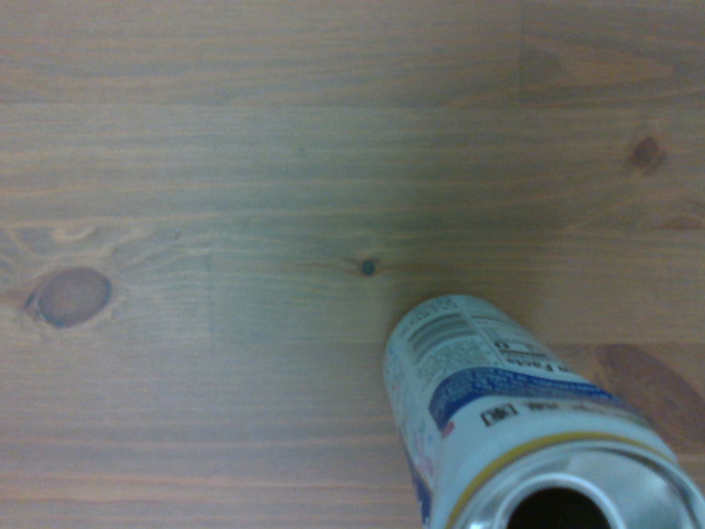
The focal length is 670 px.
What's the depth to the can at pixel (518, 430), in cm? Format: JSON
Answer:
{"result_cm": 13.8}
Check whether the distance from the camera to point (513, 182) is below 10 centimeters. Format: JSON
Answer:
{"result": false}
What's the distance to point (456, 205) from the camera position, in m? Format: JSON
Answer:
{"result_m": 0.258}
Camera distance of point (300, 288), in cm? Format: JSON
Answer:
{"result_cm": 26.0}
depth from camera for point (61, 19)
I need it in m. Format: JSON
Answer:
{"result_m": 0.245}
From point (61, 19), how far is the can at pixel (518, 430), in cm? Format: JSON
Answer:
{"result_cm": 21.6}
